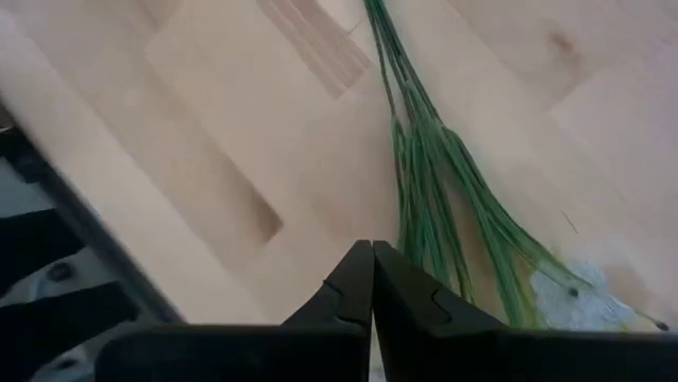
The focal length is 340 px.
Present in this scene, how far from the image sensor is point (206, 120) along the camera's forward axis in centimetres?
19.5

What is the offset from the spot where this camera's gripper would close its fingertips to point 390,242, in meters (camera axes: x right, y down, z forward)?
(0.017, 0.009, 0.078)

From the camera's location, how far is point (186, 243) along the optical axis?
0.205 m

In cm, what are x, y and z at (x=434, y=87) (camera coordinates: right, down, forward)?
(4.9, -5.4, 17.5)

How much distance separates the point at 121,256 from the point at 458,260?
203 mm

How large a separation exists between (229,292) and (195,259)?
0.029 meters

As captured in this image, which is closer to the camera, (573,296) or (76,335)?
(573,296)

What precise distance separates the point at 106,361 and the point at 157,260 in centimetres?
19.8

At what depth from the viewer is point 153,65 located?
0.644 ft

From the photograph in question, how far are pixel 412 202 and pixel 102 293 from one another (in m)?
0.204

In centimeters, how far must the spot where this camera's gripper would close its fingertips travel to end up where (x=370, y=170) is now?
8.2

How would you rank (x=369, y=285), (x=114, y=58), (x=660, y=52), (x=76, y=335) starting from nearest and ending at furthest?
(x=369, y=285), (x=660, y=52), (x=114, y=58), (x=76, y=335)

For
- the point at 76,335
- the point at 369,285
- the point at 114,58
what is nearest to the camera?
the point at 369,285

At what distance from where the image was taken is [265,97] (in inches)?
7.42

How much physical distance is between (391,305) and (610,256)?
0.156 metres

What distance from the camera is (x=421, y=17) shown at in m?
0.172

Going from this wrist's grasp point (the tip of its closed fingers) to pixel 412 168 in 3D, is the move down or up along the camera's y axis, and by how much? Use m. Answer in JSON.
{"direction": "up", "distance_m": 0.031}

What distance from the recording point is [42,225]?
0.218 metres

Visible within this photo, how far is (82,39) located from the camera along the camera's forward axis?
0.660ft

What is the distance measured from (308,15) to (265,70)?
3.7 centimetres

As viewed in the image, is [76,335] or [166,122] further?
[76,335]

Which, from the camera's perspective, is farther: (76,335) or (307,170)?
(76,335)

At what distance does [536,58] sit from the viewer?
16.7 centimetres

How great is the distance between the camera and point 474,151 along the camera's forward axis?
175 millimetres

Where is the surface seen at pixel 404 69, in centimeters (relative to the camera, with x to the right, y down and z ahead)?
(3.3, -6.3, 17.4)

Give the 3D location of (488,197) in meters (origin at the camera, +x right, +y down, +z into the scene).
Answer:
(0.076, 0.003, 0.174)

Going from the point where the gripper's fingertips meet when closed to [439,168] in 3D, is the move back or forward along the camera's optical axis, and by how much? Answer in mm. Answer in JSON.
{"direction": "forward", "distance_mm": 67}
